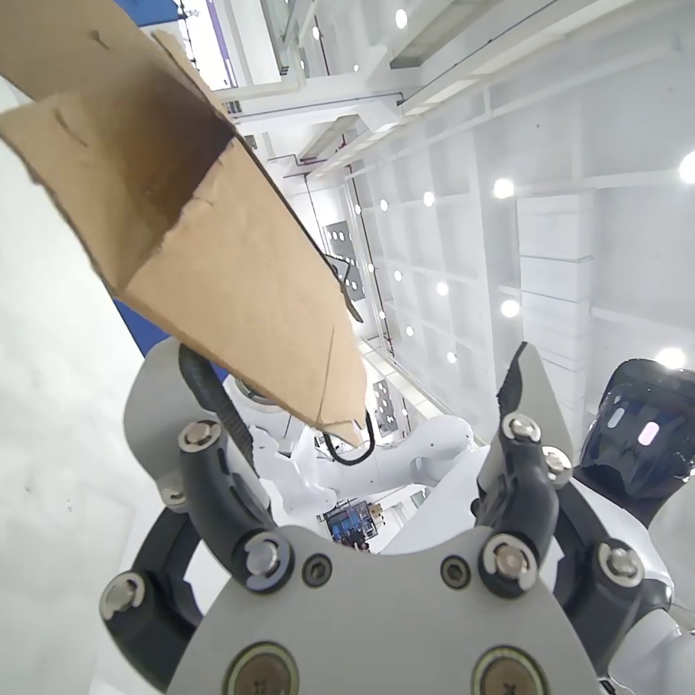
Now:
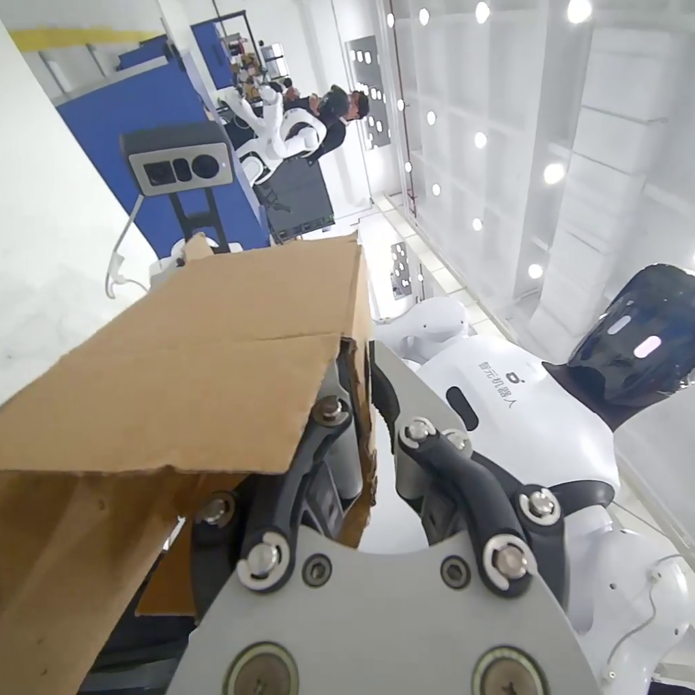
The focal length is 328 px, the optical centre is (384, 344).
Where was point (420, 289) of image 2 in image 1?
[406, 423]
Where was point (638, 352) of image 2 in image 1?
[641, 439]
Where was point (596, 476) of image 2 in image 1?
[649, 574]
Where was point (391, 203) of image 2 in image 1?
[370, 346]
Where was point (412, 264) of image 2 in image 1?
[395, 400]
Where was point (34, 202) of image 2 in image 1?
[69, 345]
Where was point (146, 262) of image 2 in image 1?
hidden
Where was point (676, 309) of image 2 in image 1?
[660, 395]
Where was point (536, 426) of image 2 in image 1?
hidden
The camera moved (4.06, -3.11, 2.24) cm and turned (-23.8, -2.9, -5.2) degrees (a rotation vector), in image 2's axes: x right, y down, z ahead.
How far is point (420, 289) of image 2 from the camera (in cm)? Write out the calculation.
Match in image 1: (406, 423)
Lens distortion: small
Corrected for the turn = (406, 423) rotated by (23.8, 2.9, 5.2) degrees = (422, 287)
Parallax in x = 422 − 420 = 2 px, too small to triangulate
Estimated depth ≈ 666.4 cm
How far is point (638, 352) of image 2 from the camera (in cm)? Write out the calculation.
Match in image 1: (641, 439)
Lens distortion: too large to triangulate
Estimated depth ≈ 46.0 cm
